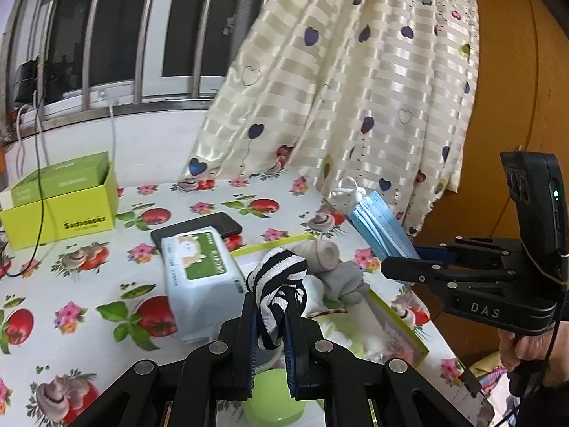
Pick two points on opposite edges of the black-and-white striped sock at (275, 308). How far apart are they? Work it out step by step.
Real size ≈ 5.0 cm
Endpoints: (275, 348), (277, 247)
Apparent size = sqrt((277 - 275)^2 + (348 - 247)^2) = 101 px
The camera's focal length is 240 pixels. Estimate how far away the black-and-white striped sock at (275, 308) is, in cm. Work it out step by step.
Depth = focal length * real size / apparent size = 240 * 5.0 / 101 = 11.9 cm
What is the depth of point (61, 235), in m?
0.350
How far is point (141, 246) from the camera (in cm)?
38.5
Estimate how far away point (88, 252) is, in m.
0.344
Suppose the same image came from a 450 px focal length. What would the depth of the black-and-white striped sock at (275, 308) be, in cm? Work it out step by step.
Depth = focal length * real size / apparent size = 450 * 5.0 / 101 = 22.3 cm
